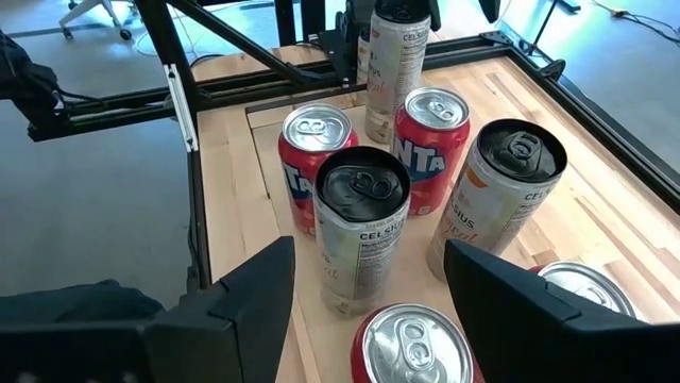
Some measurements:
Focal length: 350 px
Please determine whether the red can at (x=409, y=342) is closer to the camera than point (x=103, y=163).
yes
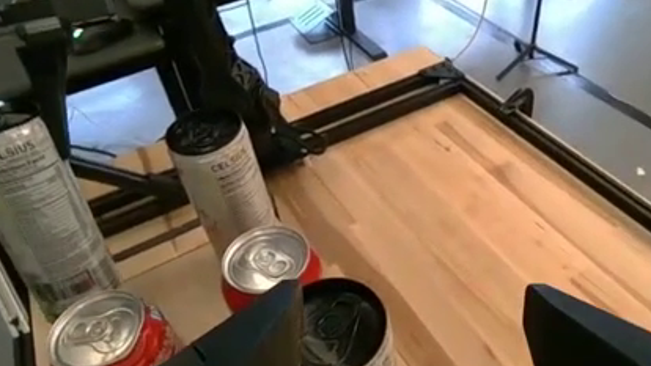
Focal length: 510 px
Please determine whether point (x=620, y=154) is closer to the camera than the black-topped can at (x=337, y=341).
no
